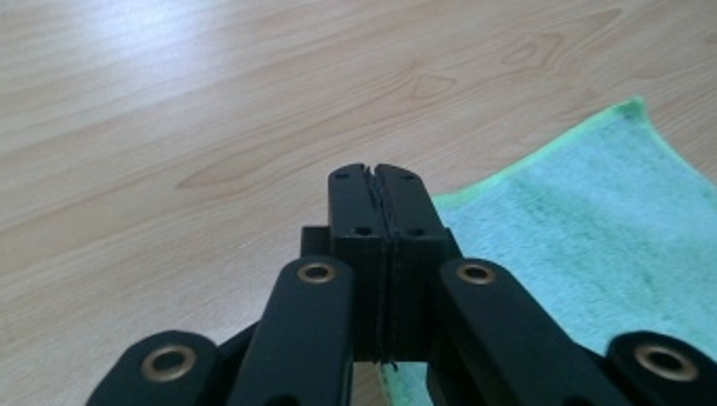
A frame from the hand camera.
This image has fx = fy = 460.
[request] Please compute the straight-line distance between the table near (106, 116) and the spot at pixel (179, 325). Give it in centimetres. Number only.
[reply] 10.3
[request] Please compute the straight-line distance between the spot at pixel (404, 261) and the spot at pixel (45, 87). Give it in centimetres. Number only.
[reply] 19.7
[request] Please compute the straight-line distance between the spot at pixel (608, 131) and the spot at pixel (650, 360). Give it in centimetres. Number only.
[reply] 22.2
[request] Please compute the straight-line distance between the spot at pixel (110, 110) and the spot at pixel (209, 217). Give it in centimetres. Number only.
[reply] 7.3
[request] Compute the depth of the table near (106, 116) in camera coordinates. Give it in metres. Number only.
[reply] 0.196
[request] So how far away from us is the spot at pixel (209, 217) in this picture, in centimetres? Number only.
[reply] 17.9
